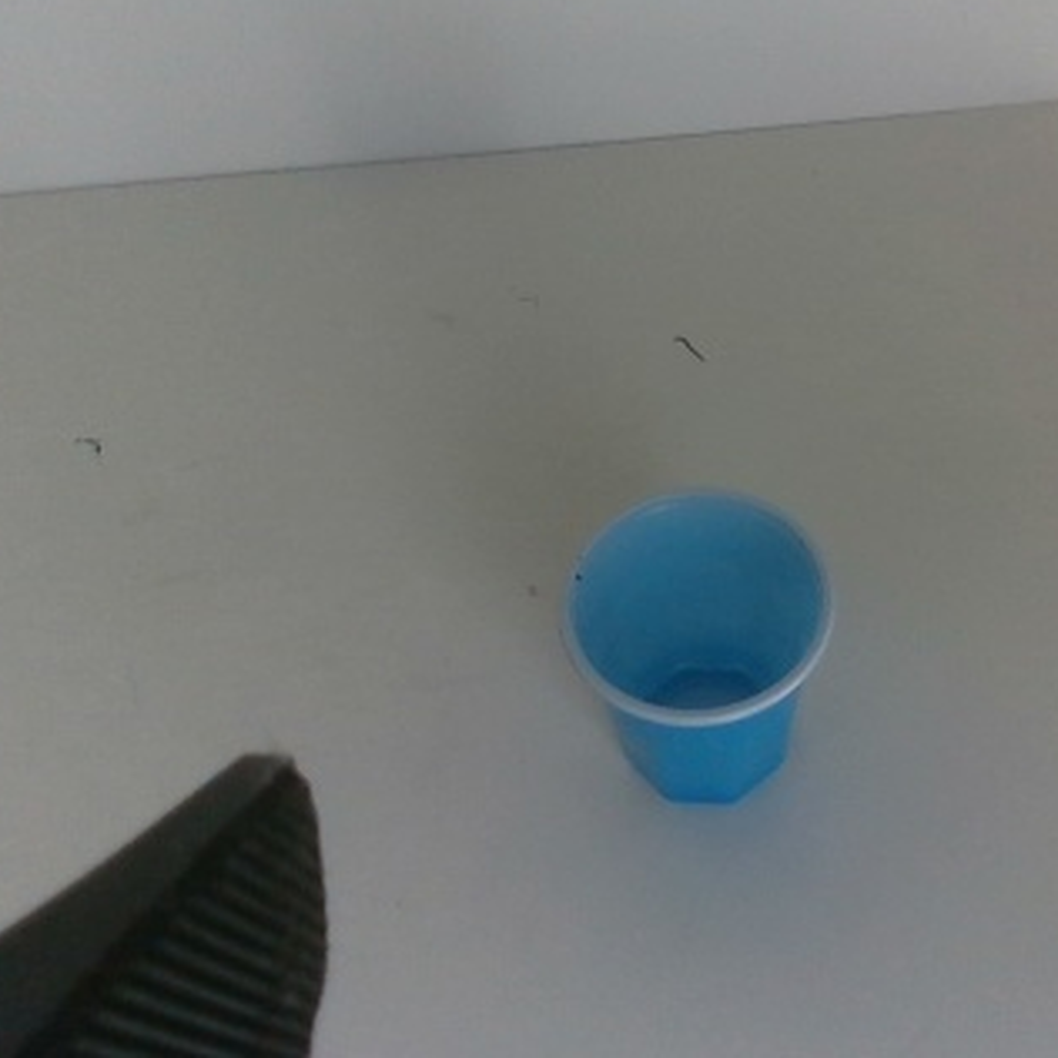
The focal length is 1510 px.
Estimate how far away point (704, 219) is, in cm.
59.7
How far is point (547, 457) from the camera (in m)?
0.53
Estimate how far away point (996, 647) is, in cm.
47.4
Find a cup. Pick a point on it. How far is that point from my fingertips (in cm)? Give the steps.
Where the fingertips would meet: at (784, 855), depth ≈ 11.9 cm
Cup: at (694, 594), depth ≈ 44.5 cm
Forward = object depth - fingertip depth = 44.5 - 11.9 = 32.6 cm
Right of the fingertips ≈ -0.8 cm
Down from the fingertips ≈ 1.0 cm
Total distance = √(forward² + right² + down²) = √(32.6² + (-0.8)² + 1.0²) = 32.6 cm
